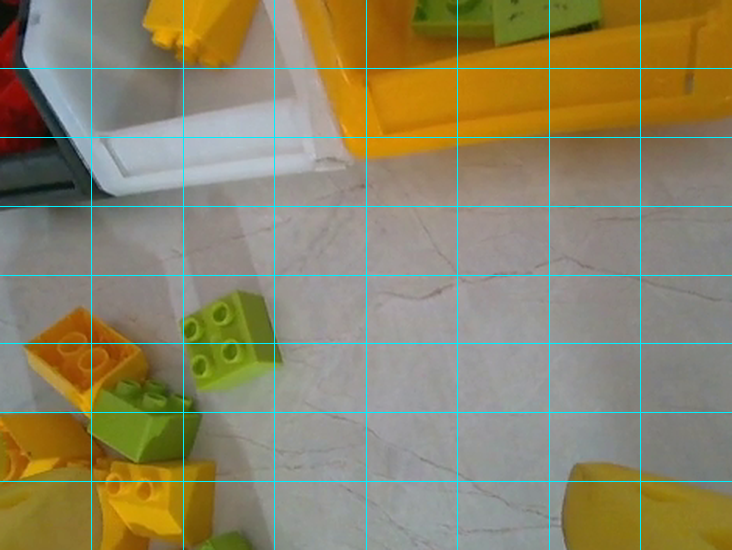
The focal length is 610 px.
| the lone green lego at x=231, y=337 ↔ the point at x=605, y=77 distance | 16 cm. |
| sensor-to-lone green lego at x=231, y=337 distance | 24 cm. |
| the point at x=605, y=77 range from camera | 18 cm. |
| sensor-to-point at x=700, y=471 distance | 19 cm. |
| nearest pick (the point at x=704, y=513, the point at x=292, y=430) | The point at x=704, y=513. |
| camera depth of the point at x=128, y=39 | 27 cm. |
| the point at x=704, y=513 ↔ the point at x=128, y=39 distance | 28 cm. |
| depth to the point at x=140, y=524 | 24 cm. |
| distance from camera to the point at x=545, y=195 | 22 cm. |
